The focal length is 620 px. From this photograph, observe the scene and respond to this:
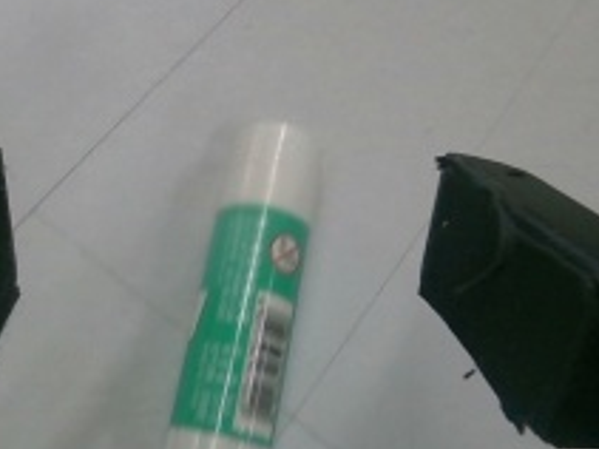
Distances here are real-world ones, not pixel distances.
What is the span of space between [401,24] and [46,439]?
6.78 inches

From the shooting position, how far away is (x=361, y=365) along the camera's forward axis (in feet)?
0.56

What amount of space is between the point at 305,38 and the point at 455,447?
0.433 feet

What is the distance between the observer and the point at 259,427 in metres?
0.14

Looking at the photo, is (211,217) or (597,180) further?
(597,180)

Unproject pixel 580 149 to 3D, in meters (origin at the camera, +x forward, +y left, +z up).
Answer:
(0.215, -0.086, 0.023)

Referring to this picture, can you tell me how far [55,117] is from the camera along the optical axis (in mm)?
179

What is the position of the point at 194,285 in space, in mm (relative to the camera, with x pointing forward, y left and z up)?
(168, 29, -17)

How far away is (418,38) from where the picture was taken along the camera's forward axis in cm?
21.9

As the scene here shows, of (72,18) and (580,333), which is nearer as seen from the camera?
(580,333)

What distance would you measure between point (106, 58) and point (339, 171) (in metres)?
0.08

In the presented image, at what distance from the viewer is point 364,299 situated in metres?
0.18

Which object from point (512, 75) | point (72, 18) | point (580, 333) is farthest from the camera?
point (512, 75)

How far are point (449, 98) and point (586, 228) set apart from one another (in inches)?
5.25

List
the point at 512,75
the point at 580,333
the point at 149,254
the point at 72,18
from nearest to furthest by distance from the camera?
the point at 580,333, the point at 149,254, the point at 72,18, the point at 512,75

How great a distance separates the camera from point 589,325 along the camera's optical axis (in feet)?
0.26

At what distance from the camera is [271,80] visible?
20.0 cm

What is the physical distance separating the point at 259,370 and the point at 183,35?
0.383 ft

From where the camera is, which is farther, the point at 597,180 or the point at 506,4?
the point at 506,4

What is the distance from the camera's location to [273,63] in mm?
203

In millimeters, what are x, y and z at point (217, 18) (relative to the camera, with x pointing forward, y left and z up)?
(206, 28, 68)

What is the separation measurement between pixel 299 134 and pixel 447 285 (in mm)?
76

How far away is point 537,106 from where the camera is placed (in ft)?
0.72
